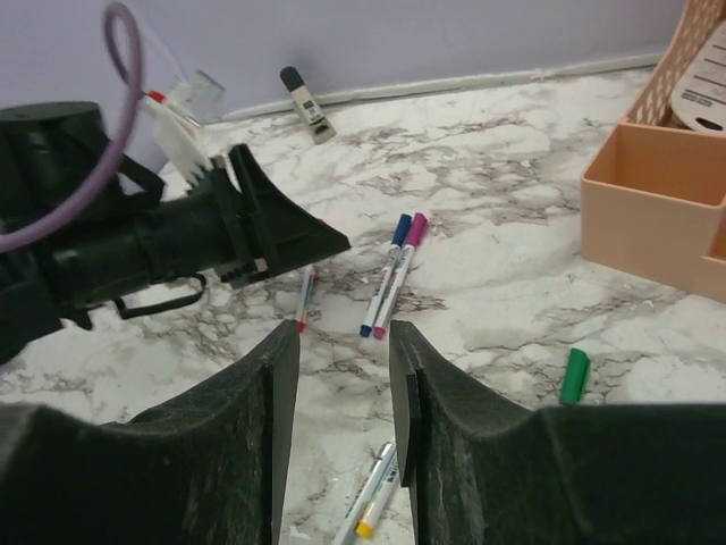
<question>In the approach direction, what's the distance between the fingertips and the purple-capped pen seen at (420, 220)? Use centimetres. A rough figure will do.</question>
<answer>About 24 cm</answer>
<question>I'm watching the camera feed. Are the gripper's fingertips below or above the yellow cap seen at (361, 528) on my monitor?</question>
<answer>Above</answer>
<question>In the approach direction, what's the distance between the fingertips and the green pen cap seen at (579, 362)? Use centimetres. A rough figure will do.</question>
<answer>About 7 cm</answer>
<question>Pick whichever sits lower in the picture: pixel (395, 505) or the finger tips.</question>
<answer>Pixel (395, 505)</answer>
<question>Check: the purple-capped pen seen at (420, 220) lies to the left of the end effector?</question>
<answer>Nope</answer>
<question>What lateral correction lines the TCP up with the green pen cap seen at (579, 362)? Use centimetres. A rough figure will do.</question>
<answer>Right 16 cm</answer>
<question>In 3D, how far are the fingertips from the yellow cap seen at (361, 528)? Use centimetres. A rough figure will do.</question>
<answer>About 21 cm</answer>
